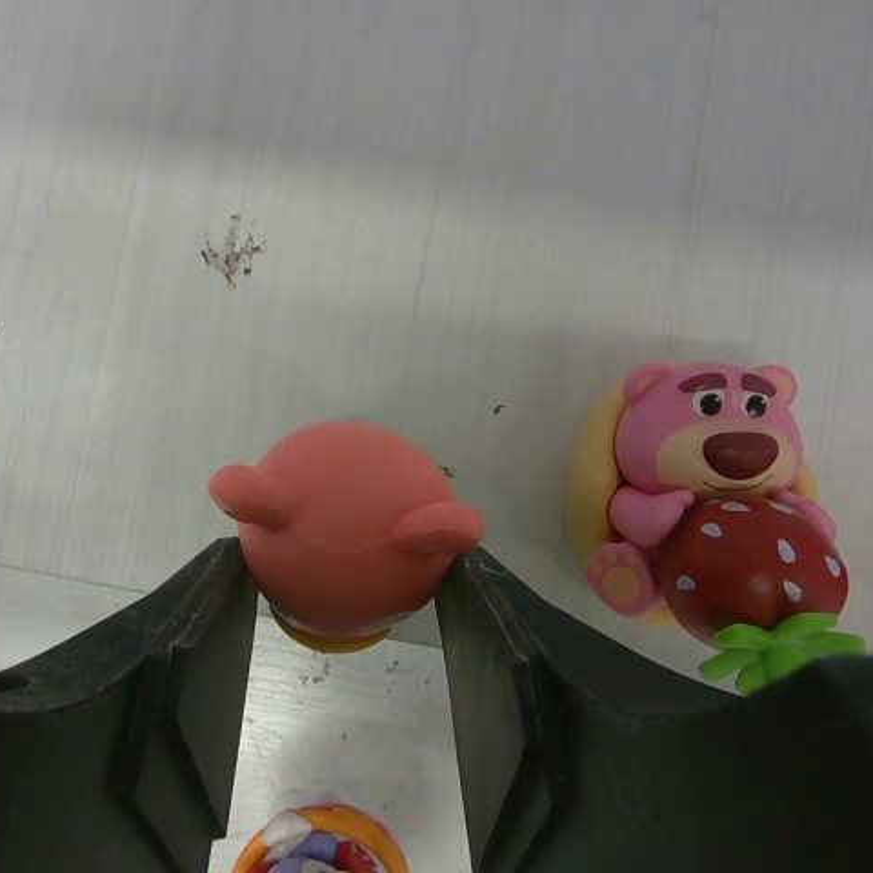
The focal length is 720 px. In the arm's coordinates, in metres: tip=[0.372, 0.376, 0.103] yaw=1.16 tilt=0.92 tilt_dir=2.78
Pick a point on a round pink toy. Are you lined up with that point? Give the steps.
Round pink toy: pixel (346, 519)
Going straight down, the gripper lands at: (336, 524)
Offset right in the picture ≈ 0.004 m
Offset up in the picture ≈ 0.003 m
Picture right, in the arm's axes = (cos(yaw), sin(yaw)) = (cos(1.16), sin(1.16)) = (0.399, 0.917)
Picture up, in the arm's axes = (-sin(yaw), cos(yaw)) = (-0.917, 0.399)
Move = offset right × picture right + offset up × picture up = 0.004 × (0.399, 0.917) + 0.003 × (-0.917, 0.399) = (-0.001, 0.005) m
New position = tip + move = (0.372, 0.376) + (-0.001, 0.005) = (0.371, 0.381) m
Distance to move = √((-0.001)² + 0.005²) = 0.005 m
Lined up (within 0.02 m)? 0.005 < 0.02, so yes
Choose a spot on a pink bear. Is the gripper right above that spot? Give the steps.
Pink bear: pixel (710, 491)
Going straight down, the gripper lands at: (336, 524)
Offset right in the picture ≈ 0.074 m
Offset up in the picture ≈ 0.007 m
Picture right, in the arm's axes = (cos(yaw), sin(yaw)) = (cos(1.16), sin(1.16)) = (0.399, 0.917)
Picture up, in the arm's axes = (-sin(yaw), cos(yaw)) = (-0.917, 0.399)
Move = offset right × picture right + offset up × picture up = 0.074 × (0.399, 0.917) + 0.007 × (-0.917, 0.399) = (0.023, 0.071) m
New position = tip + move = (0.372, 0.376) + (0.023, 0.071) = (0.395, 0.447) m
Distance to move = √(0.023² + 0.071²) = 0.075 m
Lined up (within 0.02 m)? 0.075 ≥ 0.02, so no
